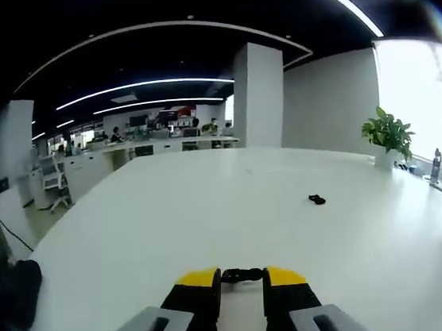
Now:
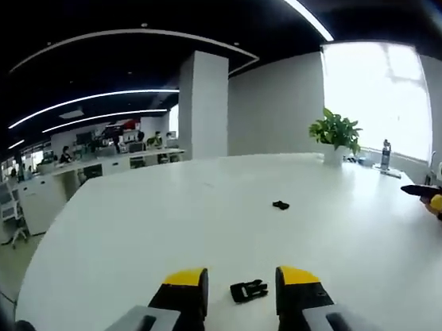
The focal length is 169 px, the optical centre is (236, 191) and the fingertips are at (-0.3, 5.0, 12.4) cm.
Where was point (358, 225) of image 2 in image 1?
[397, 236]
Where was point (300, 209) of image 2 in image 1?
[338, 207]
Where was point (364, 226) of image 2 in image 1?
[403, 239]
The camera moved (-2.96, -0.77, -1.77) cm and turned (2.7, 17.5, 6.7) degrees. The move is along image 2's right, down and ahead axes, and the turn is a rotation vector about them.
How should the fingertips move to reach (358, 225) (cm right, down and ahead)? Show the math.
Same point in image 1: (397, 236)
Lens distortion: too large to triangulate
Estimated depth ≈ 23.0 cm
Right of the camera ≈ 20.9 cm
Down from the camera ≈ 5.7 cm
Offset = (right, down, depth) - fingertips = (20.9, 5.7, 23.0) - (-0.3, 5.0, 12.4) = (21.2, 0.7, 10.6) cm
Between the fingers? no
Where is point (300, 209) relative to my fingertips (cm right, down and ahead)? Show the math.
Same point in image 1: (338, 207)
Lens distortion: too large to triangulate
Estimated depth ≈ 30.5 cm
Right of the camera ≈ 12.2 cm
Down from the camera ≈ 3.3 cm
Offset = (right, down, depth) - fingertips = (12.2, 3.3, 30.5) - (-0.3, 5.0, 12.4) = (12.5, -1.7, 18.1) cm
Between the fingers? no
